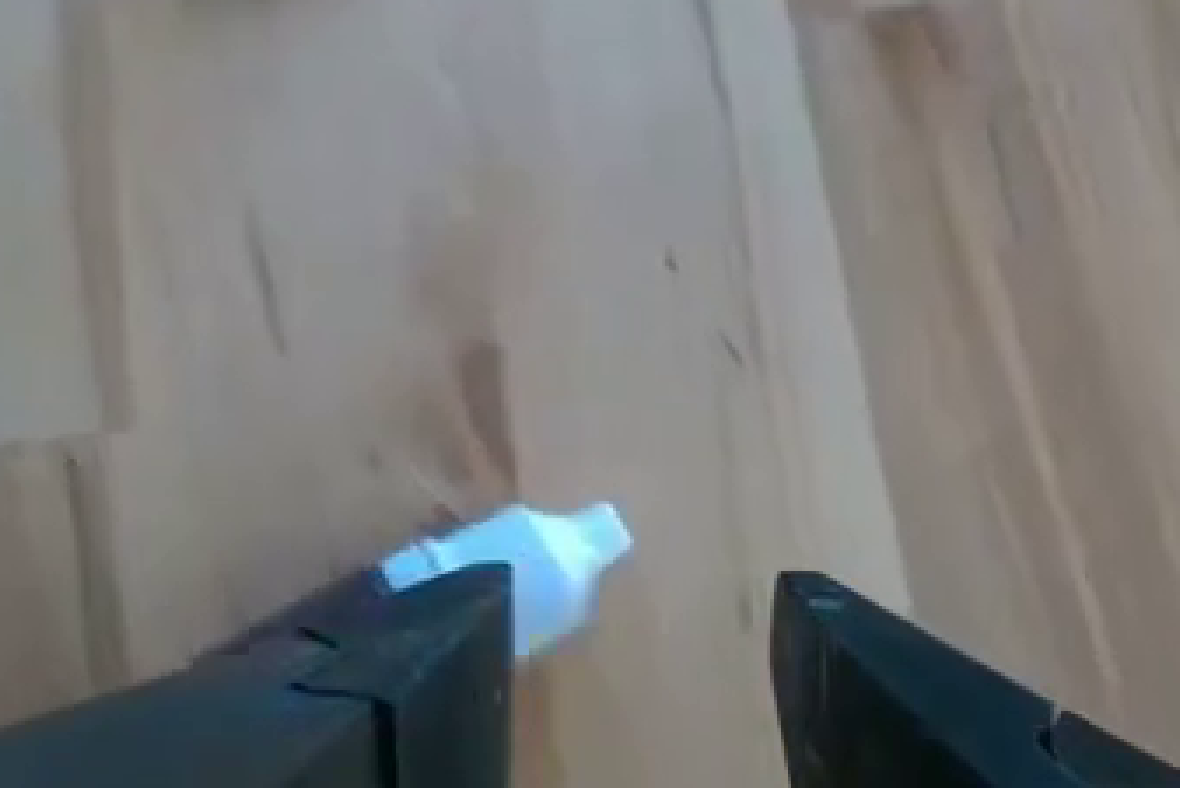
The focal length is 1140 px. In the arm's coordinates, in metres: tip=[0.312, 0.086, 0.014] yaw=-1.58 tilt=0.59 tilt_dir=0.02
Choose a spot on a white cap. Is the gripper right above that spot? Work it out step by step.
White cap: pixel (554, 551)
Where the gripper would land: (643, 627)
Error right in the image ≈ -0.010 m
Error up in the image ≈ 0.008 m
Image right, in the arm's axes = (cos(yaw), sin(yaw)) = (cos(-1.58), sin(-1.58)) = (-0.009, -1.000)
Image up, in the arm's axes = (-sin(yaw), cos(yaw)) = (1.000, -0.009)
Move = error right × image right + error up × image up = -0.010 × (-0.009, -1.000) + 0.008 × (1.000, -0.009) = (0.008, 0.010) m
New position = tip + move = (0.312, 0.086) + (0.008, 0.010) = (0.320, 0.096) m
Length of the move = √(0.008² + 0.010²) = 0.013 m
Lined up (within 0.02 m)? 0.013 < 0.02, so yes
